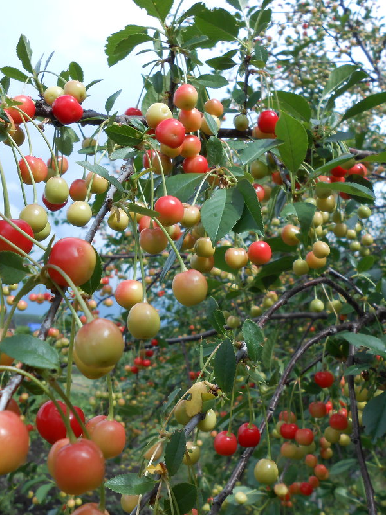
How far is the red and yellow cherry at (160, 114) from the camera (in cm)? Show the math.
Endpoints: (146, 122), (169, 108)
True size ≈ 1.8 cm
Apparent size = √((169 − 146)² + (122 − 108)²) = 27 px
Focal length ≈ 460 px
Distance = focal length × true size / apparent size = 460 × 1.8 / 27 = 30.7 cm
